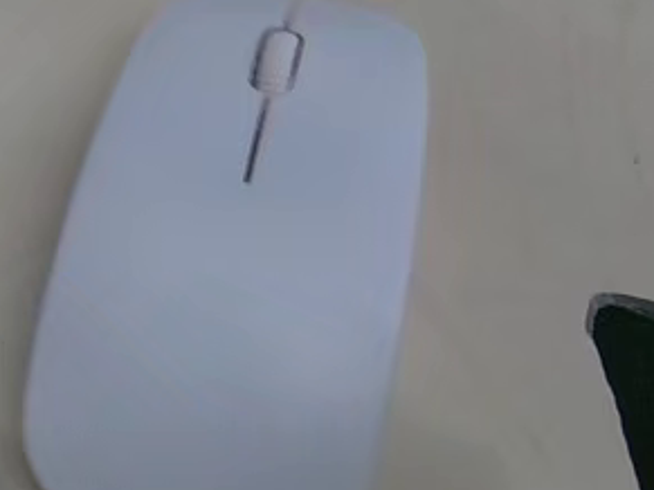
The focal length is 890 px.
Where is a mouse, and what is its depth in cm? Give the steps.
Pixel: (219, 336)
Endpoints: (58, 239), (402, 307)
Size in pixels = √((402 - 58)² + (307 - 239)²) = 351 px
Actual size ≈ 5.6 cm
Distance from the camera = focal length × actual size / size in pixels = 890 × 5.6 / 351 = 14.2 cm
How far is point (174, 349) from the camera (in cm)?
13.3
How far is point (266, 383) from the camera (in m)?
0.13
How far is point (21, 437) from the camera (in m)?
0.13
